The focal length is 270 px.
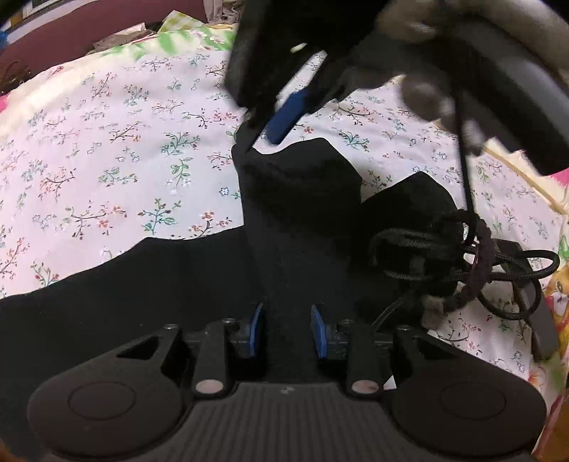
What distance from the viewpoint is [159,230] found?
189 millimetres

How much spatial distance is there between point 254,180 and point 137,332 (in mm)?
138

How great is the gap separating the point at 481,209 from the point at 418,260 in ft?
0.602

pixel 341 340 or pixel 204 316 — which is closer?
pixel 341 340

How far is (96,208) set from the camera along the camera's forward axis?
0.191 metres

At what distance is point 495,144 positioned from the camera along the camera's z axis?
371 millimetres

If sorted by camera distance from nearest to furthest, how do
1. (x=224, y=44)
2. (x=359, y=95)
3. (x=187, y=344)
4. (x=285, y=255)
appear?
(x=187, y=344) → (x=285, y=255) → (x=359, y=95) → (x=224, y=44)

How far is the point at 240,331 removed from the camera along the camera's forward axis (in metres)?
0.096

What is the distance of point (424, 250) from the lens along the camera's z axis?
0.475ft

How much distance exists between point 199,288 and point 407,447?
0.456 feet

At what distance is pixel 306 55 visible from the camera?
0.099 m

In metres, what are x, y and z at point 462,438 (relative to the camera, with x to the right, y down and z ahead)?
(0.037, 0.040, 0.034)

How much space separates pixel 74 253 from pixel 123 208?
59 mm

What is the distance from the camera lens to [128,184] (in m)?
0.211

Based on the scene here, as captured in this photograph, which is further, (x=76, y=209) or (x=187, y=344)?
(x=76, y=209)

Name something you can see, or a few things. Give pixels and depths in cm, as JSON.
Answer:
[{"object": "bedsheet", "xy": [106, 149], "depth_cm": 23.5}]

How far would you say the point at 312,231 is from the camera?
0.599ft

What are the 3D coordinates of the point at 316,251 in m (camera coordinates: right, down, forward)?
(0.020, 0.004, 0.174)
